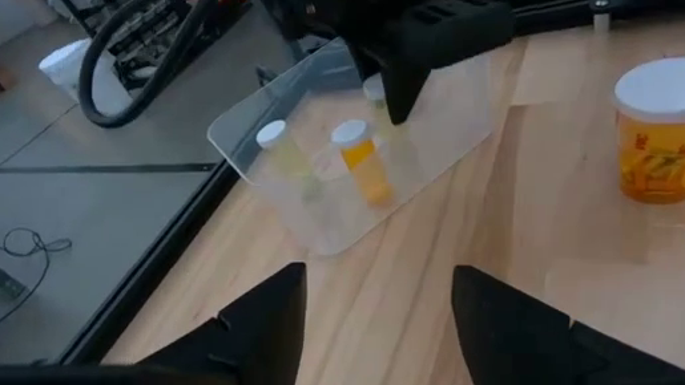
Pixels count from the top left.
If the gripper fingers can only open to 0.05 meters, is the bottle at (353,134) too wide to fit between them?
No
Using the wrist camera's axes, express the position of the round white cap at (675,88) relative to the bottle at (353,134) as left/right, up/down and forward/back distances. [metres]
0.153 meters to the right; 0.008 meters up; 0.082 meters back
